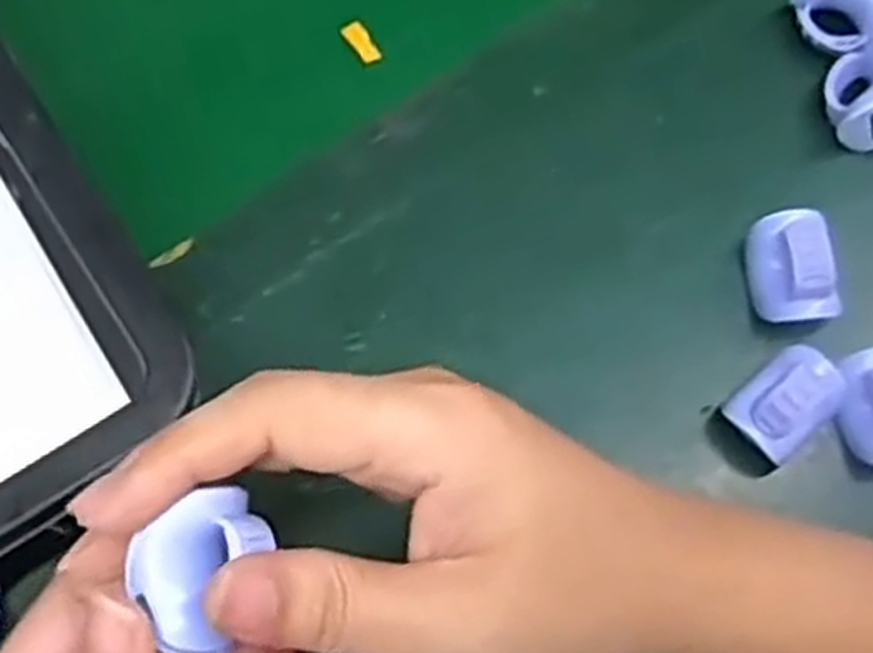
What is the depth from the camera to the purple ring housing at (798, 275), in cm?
42.4
